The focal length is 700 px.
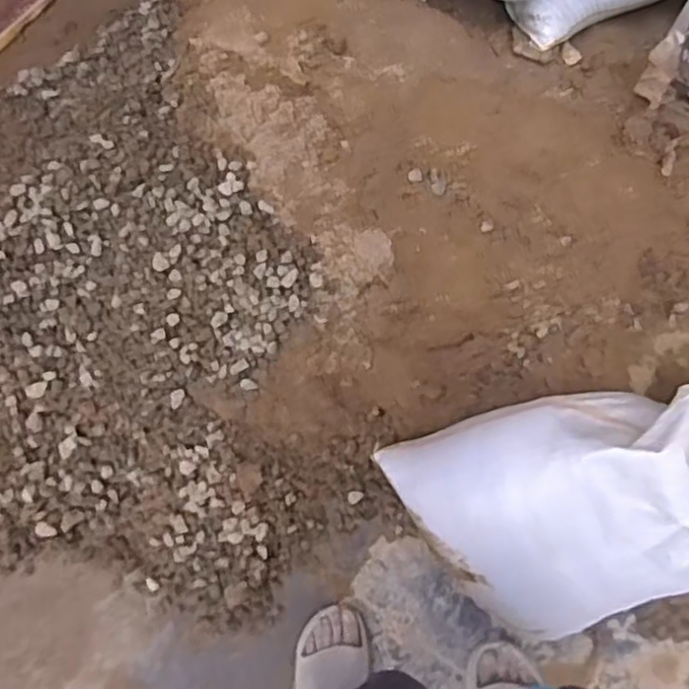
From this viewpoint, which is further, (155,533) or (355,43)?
(155,533)

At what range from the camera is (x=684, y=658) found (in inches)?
45.93

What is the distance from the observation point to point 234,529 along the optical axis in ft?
4.01

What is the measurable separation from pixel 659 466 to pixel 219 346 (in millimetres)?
692

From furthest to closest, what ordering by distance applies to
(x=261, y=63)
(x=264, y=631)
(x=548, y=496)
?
(x=264, y=631)
(x=261, y=63)
(x=548, y=496)

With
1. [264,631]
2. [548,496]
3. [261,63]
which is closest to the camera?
[548,496]

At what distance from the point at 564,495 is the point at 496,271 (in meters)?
0.38

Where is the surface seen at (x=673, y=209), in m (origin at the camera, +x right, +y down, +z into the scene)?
(0.597, -0.247, 1.212)

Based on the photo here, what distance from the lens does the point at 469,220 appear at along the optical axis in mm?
1160

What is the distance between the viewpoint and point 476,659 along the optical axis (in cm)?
118.6

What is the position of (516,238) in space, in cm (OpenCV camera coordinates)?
(29.8, -18.7, 117.4)

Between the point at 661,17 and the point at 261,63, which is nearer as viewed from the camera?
the point at 261,63

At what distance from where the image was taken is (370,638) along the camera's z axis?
4.031 ft

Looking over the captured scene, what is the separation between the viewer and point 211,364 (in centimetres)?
118.6

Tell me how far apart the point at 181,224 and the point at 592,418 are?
0.72 meters

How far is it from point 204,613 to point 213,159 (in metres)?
0.76

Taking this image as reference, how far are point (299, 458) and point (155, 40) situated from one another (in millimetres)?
762

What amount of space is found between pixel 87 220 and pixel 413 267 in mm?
547

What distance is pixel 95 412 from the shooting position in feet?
4.10

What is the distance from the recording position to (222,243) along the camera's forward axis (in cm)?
117.0

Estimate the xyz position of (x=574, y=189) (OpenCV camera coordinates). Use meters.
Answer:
(0.409, -0.278, 1.189)

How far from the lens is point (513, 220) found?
46.07 inches

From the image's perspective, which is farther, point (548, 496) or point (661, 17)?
point (661, 17)
